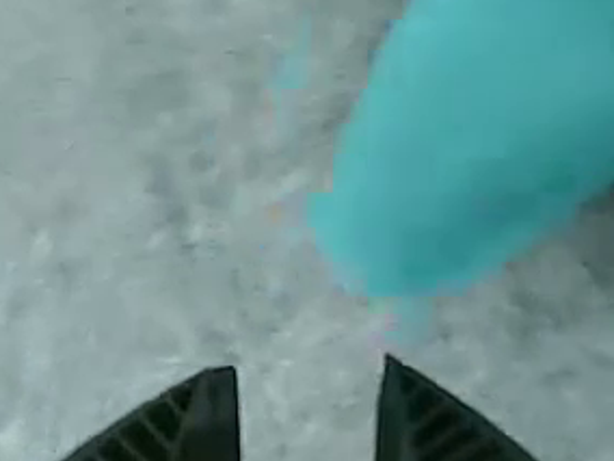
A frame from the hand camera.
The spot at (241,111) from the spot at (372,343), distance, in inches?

roughly 2.3 in

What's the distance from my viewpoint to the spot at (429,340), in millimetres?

roughly 209 mm

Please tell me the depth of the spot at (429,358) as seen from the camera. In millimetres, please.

roughly 209 mm

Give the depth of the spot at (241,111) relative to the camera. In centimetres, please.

roughly 22.0 cm

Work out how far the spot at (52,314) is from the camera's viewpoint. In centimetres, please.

roughly 23.4 cm

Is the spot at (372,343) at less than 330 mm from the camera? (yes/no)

yes

